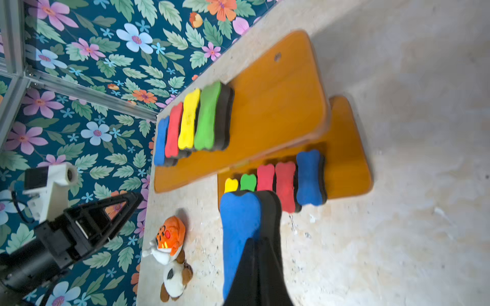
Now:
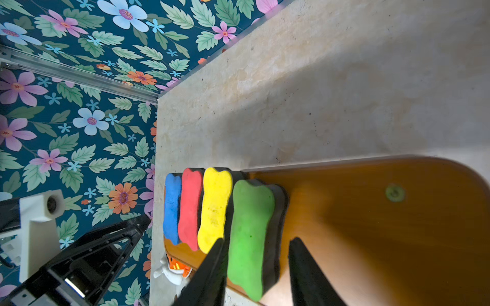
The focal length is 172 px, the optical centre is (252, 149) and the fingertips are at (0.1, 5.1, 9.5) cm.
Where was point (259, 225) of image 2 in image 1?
[213, 101]
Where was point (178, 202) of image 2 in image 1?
[165, 132]
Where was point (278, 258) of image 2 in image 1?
[228, 130]
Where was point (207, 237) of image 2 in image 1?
[184, 136]
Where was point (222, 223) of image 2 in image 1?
[193, 119]
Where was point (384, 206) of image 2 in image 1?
[274, 65]
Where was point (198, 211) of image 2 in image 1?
[179, 126]
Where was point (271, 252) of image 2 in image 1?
[221, 120]
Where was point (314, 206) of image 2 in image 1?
[244, 87]
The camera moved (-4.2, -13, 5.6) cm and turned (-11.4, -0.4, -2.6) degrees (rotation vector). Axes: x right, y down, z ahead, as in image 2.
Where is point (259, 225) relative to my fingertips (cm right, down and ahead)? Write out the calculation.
In image 1: (213, 101)
Lens distortion: small
Corrected for the turn = (213, 101) rotated by (11.4, 0.4, 2.6) degrees = (214, 60)
Shift in y = 60 − 225 = -165 px
Pixels from centre = 60 − 149 = -89 px
Depth = (focal length × move down − pixels from centre × move ahead) / shift = (172 × (-13) − (-89) × 5.6) / (-165) = (-2236 − (-498.4)) / (-165) = -1737.6 / (-165) = 10.5 cm
Right of the camera ≈ 0.5 cm
Down from the camera ≈ 4.4 cm
From the fingertips = (right, down, depth) − fingertips = (0.5, 4.4, 10.5) − (0.1, 5.1, 9.5) = (0.4, -0.7, 1.0) cm
Between the fingers? maybe
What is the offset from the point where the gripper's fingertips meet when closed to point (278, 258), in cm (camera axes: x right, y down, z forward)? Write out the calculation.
In image 1: (228, 130)
Lens distortion: small
Corrected for the turn = (228, 130) rotated by (11.4, 0.4, 2.6) degrees = (230, 93)
Shift in y = 93 − 258 = -165 px
Pixels from centre = 93 − 149 = -56 px
Depth = (focal length × move down − pixels from centre × move ahead) / shift = (172 × (-13) − (-56) × 5.6) / (-165) = (-2236 − (-313.6)) / (-165) = -1922.4 / (-165) = 11.7 cm
Right of the camera ≈ 1.8 cm
Down from the camera ≈ 7.0 cm
From the fingertips = (right, down, depth) − fingertips = (1.8, 7.0, 11.7) − (0.1, 5.1, 9.5) = (1.7, 1.9, 2.2) cm
Between the fingers? no
